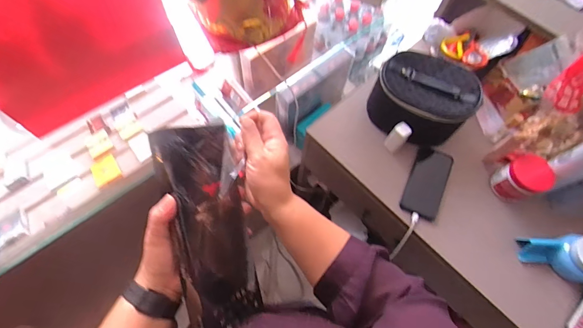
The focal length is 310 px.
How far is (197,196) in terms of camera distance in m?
0.350

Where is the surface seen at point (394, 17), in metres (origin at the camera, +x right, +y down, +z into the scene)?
(0.413, -0.586, 1.273)

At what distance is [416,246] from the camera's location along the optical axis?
27.72 inches

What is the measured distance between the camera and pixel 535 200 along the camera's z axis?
2.324 feet

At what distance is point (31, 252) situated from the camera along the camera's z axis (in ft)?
1.440

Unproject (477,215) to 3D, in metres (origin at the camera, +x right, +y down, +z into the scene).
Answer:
(0.453, 0.128, 0.773)

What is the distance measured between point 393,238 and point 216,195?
0.458 meters

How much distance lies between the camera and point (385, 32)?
1.258 meters

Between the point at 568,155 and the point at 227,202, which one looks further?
the point at 568,155

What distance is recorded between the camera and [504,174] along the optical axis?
0.660m

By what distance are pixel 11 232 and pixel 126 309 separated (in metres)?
0.503

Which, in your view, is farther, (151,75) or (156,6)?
(151,75)

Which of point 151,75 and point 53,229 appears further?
point 151,75

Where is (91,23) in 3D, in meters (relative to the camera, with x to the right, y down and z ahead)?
(-0.274, -0.192, 0.423)

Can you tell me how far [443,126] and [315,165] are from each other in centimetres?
31.5

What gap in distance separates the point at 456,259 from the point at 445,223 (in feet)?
0.319

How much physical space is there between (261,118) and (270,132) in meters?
0.021

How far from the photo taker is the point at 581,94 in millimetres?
622

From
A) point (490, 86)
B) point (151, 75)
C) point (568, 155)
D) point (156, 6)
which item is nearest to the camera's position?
point (156, 6)

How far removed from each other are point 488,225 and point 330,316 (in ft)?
1.805

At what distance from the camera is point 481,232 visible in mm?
759

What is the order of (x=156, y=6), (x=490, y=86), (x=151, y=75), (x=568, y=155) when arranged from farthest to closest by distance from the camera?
(x=490, y=86)
(x=568, y=155)
(x=151, y=75)
(x=156, y=6)

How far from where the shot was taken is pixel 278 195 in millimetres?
376
